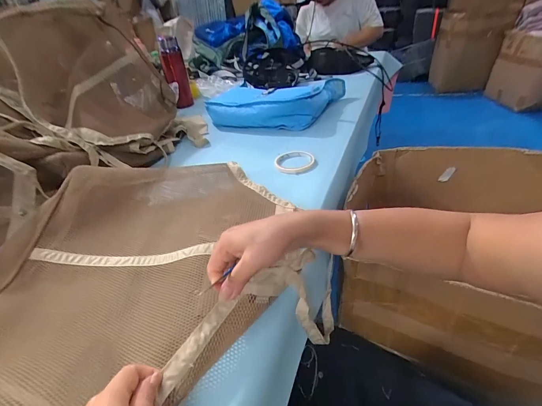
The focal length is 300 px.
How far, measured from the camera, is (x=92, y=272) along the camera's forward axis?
43.7cm

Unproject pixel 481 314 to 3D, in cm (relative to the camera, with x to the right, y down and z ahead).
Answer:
(29.3, 15.6, 41.8)

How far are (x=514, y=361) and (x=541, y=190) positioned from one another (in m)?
0.485

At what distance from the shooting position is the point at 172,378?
0.937ft

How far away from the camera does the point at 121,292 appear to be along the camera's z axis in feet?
1.365

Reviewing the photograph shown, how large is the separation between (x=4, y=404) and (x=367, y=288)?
1.538 feet

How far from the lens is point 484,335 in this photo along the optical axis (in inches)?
16.95

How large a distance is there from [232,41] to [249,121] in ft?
1.633

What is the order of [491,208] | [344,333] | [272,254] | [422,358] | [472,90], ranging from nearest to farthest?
[272,254] < [422,358] < [344,333] < [491,208] < [472,90]

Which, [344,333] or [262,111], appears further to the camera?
[262,111]

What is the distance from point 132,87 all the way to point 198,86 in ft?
0.772

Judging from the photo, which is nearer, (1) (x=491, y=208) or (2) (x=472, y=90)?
(1) (x=491, y=208)

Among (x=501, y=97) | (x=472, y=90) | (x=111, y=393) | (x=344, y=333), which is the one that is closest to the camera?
(x=111, y=393)

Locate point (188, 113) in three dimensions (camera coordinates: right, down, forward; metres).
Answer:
(-0.308, -0.332, 1.118)

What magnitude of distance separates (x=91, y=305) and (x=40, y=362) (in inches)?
3.20

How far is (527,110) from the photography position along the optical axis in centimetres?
200.5

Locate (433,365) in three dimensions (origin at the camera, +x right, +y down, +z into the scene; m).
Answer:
(0.274, 0.274, 0.506)

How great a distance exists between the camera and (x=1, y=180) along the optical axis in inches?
19.90

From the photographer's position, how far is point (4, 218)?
1.603 ft

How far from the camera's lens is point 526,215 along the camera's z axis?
28.8cm

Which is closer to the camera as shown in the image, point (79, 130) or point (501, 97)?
point (79, 130)

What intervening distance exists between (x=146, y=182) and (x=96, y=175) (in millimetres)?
85

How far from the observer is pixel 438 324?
0.466 m
